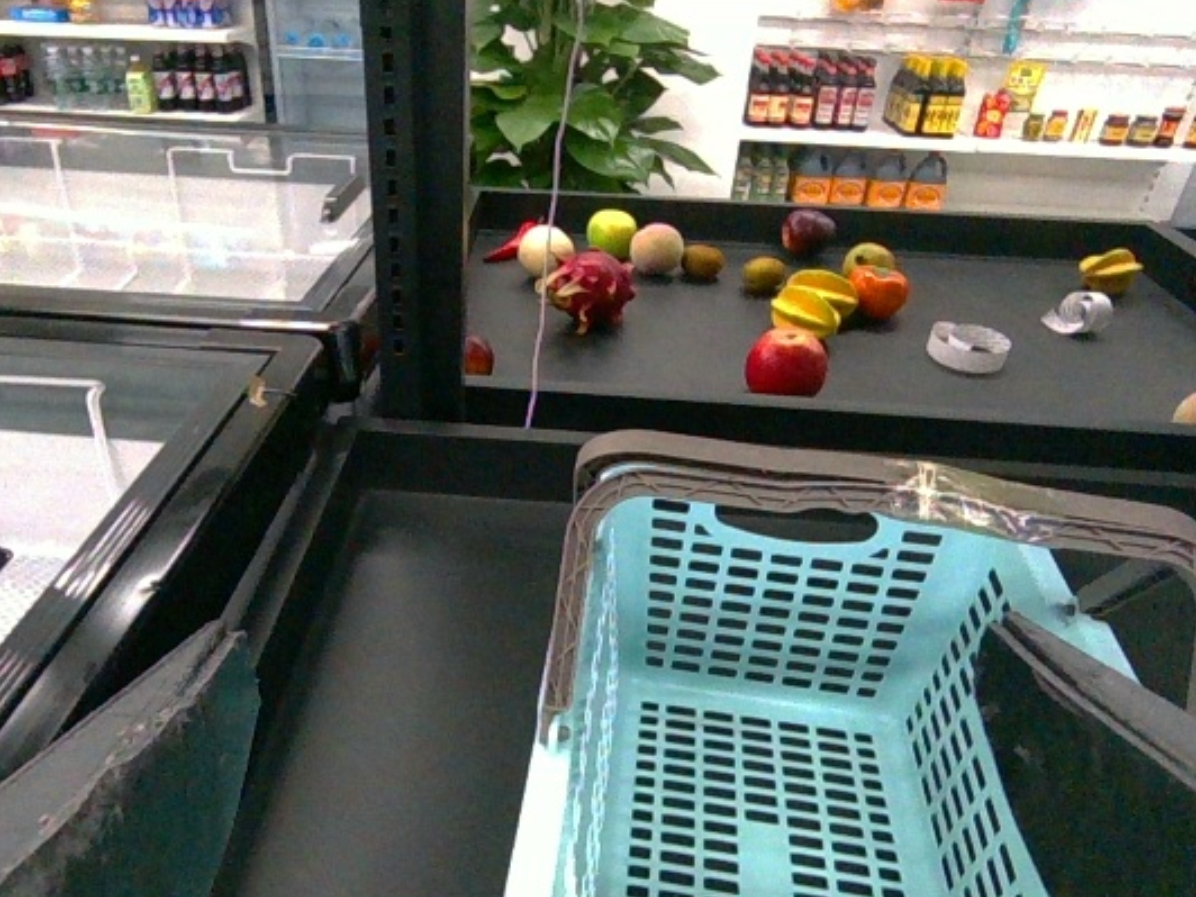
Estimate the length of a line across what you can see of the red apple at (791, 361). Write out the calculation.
Real size ≈ 9.4 cm
Endpoints: (747, 361), (826, 361)
Apparent size = 826 - 747 = 79 px
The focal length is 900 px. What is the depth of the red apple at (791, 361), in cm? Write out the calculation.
Depth = focal length * real size / apparent size = 900 * 9.4 / 79 = 107.1 cm
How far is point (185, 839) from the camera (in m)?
0.082
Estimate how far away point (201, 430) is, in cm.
72.2
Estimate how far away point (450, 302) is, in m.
0.865
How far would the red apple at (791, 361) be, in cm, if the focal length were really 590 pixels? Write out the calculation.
Depth = focal length * real size / apparent size = 590 * 9.4 / 79 = 70.2 cm
